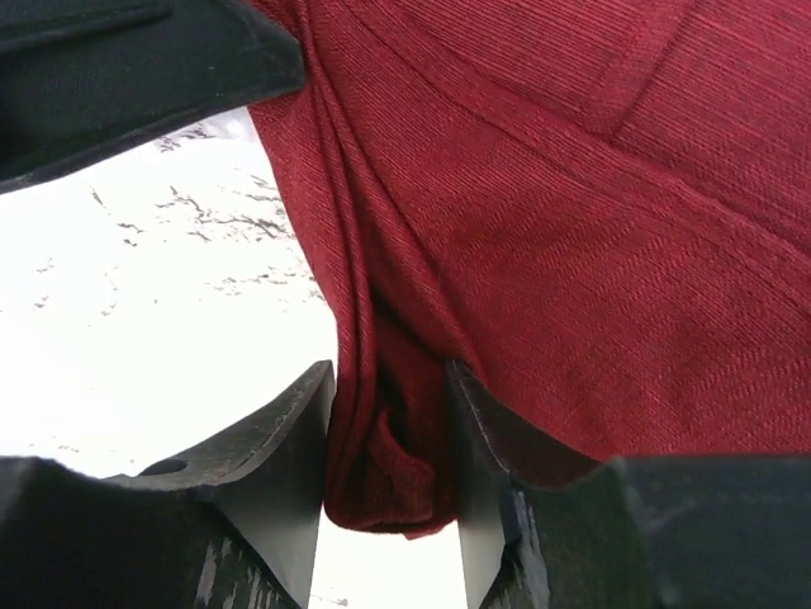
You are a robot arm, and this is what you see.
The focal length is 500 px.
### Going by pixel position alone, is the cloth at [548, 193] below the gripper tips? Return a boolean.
false

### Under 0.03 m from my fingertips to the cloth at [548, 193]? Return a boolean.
false

